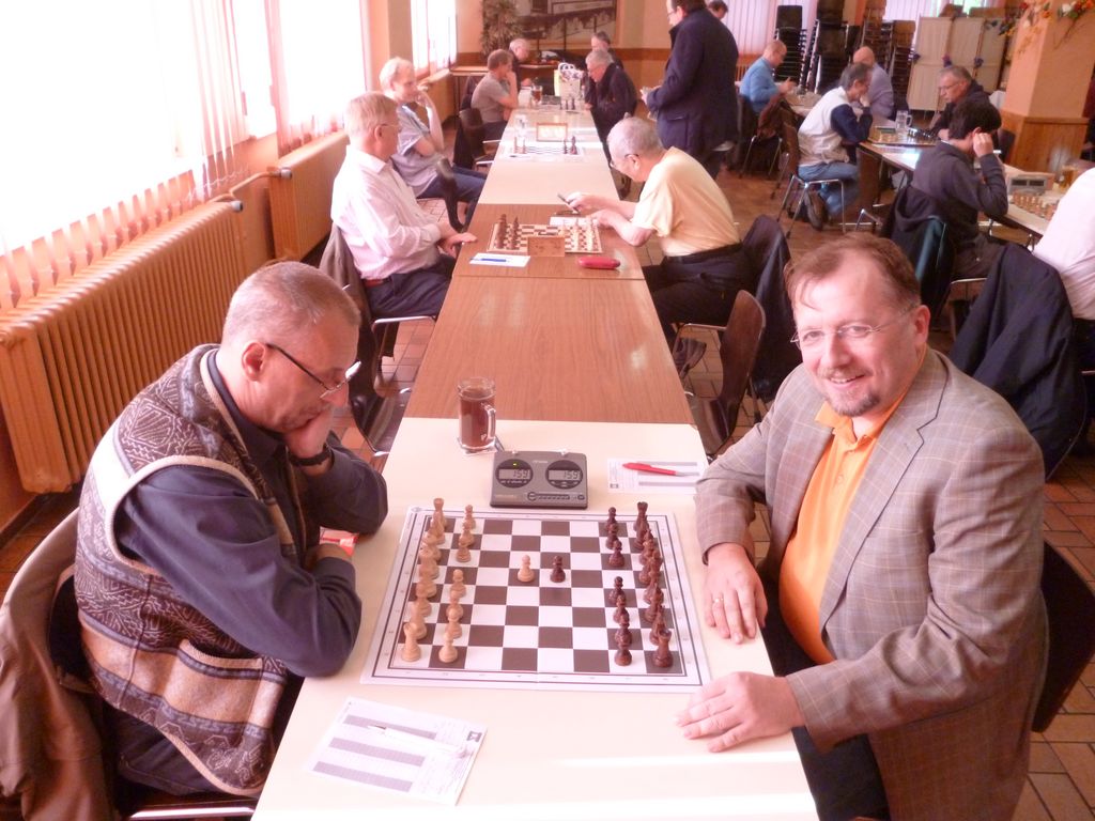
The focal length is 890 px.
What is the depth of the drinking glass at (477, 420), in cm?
198.7
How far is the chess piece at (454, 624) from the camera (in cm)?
142.1
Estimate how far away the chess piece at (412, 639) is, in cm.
136.9
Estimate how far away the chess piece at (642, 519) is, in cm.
171.5
